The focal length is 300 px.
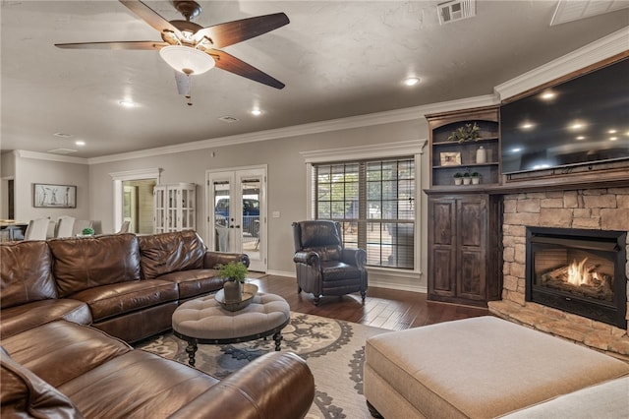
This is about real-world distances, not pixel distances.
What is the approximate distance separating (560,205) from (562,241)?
38 cm

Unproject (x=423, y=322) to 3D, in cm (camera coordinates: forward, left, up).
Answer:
(331, -119, -123)

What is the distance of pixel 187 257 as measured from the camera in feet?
12.2

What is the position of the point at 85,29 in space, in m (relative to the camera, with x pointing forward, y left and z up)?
(2.50, 1.90, 1.48)

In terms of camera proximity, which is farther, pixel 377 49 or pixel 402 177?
pixel 402 177

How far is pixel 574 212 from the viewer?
3.02 meters

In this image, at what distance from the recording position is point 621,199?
2660 millimetres

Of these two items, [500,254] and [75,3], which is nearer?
[75,3]

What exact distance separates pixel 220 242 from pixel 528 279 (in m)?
5.39

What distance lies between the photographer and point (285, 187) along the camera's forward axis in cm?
566

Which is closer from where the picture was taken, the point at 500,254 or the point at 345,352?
the point at 345,352

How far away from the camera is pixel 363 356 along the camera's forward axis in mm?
2494

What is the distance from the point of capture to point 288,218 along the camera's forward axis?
5617 mm

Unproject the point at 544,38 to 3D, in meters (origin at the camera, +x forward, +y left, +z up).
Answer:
(2.68, -2.04, 1.51)

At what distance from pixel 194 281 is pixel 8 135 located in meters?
5.94

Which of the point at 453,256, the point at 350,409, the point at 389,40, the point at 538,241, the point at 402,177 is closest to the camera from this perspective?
the point at 350,409

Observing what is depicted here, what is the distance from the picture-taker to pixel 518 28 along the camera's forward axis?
2.51 m

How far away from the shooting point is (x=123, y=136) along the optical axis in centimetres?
621

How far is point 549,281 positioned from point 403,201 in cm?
204

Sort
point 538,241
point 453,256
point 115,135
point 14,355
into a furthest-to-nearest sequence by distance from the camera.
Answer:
point 115,135 > point 453,256 > point 538,241 > point 14,355

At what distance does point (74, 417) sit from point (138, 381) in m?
0.61

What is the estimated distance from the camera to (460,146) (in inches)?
166

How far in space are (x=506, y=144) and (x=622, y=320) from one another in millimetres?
2012
